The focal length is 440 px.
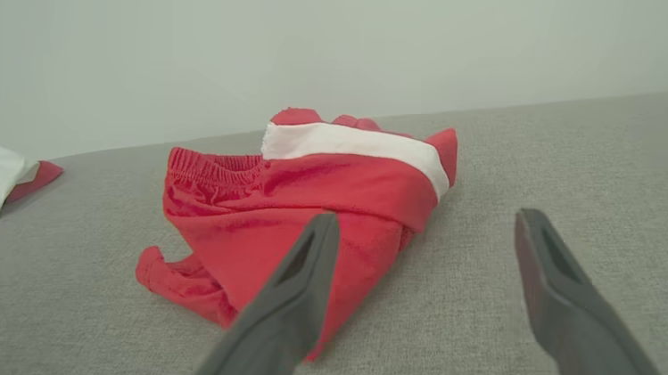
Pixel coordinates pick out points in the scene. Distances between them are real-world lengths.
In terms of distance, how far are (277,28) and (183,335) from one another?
0.489 meters

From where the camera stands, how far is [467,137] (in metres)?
0.370

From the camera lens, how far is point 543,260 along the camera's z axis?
82 millimetres

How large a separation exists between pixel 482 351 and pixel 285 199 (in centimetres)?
13.1

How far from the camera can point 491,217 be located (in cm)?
26.5

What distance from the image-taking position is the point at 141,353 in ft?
0.835

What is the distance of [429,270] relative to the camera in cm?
24.2

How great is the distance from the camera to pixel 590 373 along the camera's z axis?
2.37 inches

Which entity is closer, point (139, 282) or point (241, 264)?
point (241, 264)

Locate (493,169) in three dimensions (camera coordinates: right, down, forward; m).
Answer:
(0.118, -0.013, 0.313)

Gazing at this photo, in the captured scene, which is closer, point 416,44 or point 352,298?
point 352,298

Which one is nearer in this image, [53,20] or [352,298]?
[352,298]

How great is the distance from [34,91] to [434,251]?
2.716 ft

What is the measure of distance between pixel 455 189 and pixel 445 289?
0.310ft

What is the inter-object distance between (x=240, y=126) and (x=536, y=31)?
0.472 meters

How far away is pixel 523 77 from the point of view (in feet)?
1.841

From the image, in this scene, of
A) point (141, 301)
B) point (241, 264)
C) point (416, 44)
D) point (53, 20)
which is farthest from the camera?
point (53, 20)

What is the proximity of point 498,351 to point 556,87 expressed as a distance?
1.558 ft

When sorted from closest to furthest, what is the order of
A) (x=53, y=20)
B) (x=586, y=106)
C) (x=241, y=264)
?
(x=241, y=264), (x=586, y=106), (x=53, y=20)

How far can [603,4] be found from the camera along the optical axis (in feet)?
1.588

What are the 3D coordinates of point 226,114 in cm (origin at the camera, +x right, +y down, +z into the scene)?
(-16.7, -11.6, 74.4)

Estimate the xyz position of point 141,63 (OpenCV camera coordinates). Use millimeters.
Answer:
(-291, -191, 740)

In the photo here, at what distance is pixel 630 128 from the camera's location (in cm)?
32.0
